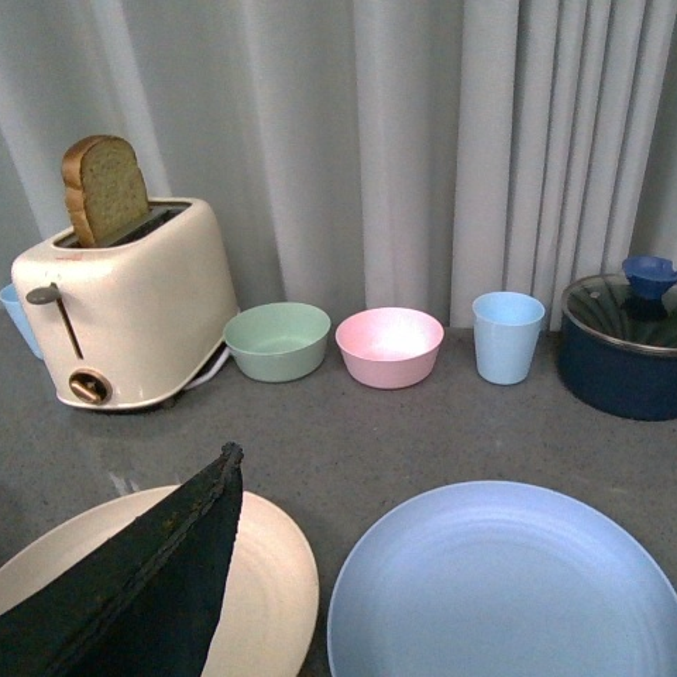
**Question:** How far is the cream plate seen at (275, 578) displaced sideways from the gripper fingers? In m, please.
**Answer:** I need to move sideways to line up with the cream plate seen at (275, 578), and the move is 0.108 meters to the left.

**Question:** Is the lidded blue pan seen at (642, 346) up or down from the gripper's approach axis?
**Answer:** To aim directly at the lidded blue pan seen at (642, 346), the end effector must shift, in its own frame, down.

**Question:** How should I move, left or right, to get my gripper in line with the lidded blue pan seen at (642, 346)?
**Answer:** Relative to the end effector, the lidded blue pan seen at (642, 346) falls on the right.

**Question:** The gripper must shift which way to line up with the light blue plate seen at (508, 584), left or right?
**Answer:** To bring the tool in line with the light blue plate seen at (508, 584), nudge it right.

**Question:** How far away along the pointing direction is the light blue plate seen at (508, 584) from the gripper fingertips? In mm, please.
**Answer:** Projected onto the approach axis, the distance from the fingertips to the light blue plate seen at (508, 584) comes to 174 millimeters.

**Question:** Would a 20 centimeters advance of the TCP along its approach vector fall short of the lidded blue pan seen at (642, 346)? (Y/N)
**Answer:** Y

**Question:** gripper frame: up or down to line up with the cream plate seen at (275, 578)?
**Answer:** In gripper coordinates, pointing straight at the cream plate seen at (275, 578) requires the gripper to move down.

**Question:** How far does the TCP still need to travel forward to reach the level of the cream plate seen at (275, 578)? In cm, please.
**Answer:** In the gripper's forward direction, the gap from the tips to the cream plate seen at (275, 578) measures 17.0 centimeters.

